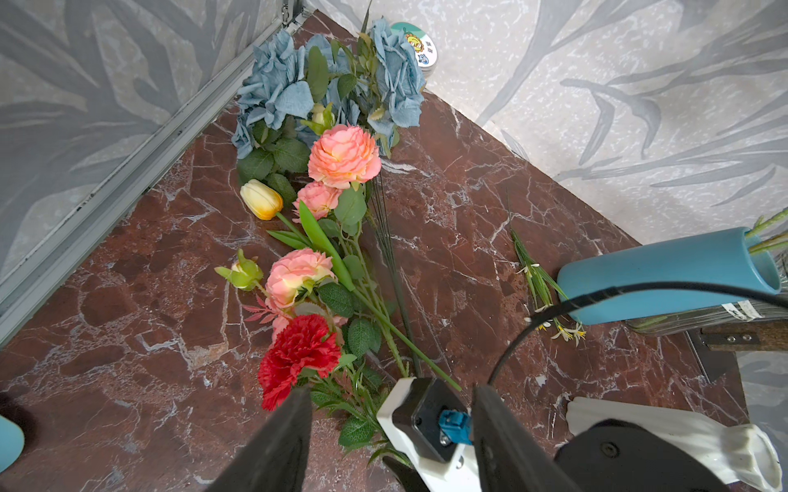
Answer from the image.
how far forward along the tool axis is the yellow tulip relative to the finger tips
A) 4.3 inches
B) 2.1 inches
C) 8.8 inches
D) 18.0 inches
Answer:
C
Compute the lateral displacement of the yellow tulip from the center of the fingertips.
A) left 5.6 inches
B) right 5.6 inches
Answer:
A
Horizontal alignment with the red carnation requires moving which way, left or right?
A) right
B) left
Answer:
B
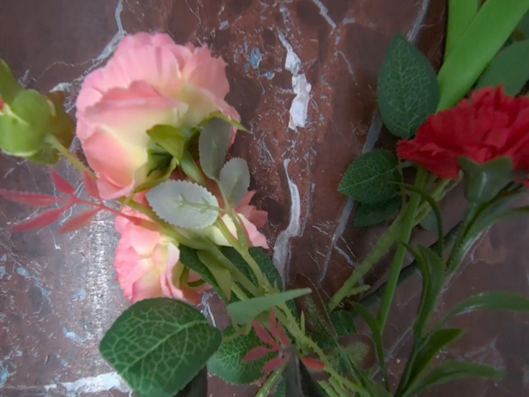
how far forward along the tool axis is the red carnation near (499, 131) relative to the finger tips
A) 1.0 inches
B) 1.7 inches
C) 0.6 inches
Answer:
B
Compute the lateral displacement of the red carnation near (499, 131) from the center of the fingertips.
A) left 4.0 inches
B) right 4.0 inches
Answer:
B
